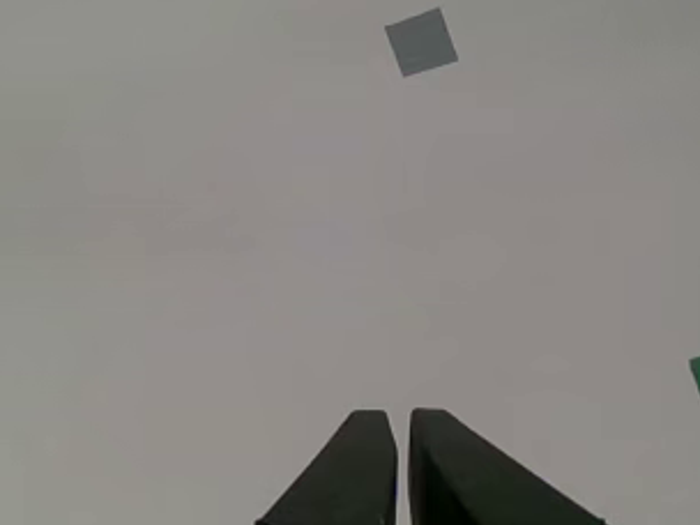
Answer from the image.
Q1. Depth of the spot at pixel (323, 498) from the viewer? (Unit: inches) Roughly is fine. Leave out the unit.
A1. 3

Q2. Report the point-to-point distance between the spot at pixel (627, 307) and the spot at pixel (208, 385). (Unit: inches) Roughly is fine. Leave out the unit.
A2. 6

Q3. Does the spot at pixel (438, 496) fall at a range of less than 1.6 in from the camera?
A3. no

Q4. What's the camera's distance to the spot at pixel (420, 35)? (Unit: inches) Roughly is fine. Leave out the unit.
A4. 14

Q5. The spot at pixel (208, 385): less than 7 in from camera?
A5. no

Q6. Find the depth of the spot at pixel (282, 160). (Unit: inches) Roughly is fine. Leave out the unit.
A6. 14

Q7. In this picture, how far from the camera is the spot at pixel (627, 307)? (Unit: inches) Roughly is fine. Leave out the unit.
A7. 13

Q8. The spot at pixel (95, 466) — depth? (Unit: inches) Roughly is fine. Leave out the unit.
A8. 13

